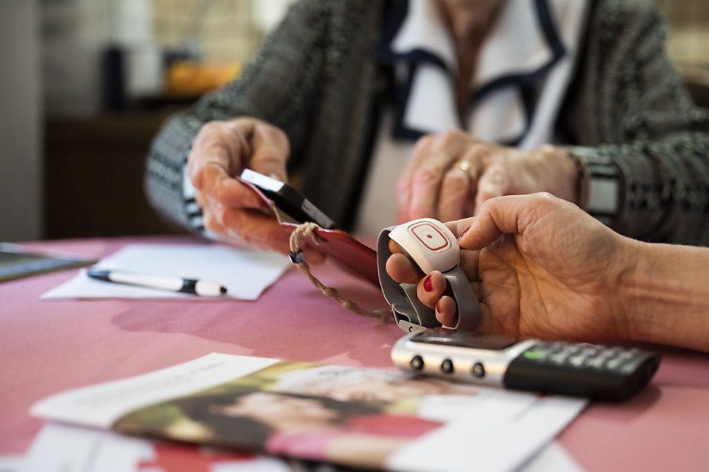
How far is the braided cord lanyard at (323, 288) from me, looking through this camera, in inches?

33.3 in

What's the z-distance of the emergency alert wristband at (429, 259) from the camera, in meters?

0.747 m

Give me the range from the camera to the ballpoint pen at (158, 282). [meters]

0.918 m

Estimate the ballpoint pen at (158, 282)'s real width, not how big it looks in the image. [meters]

0.011 m

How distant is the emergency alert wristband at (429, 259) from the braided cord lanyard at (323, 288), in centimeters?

12.6 cm

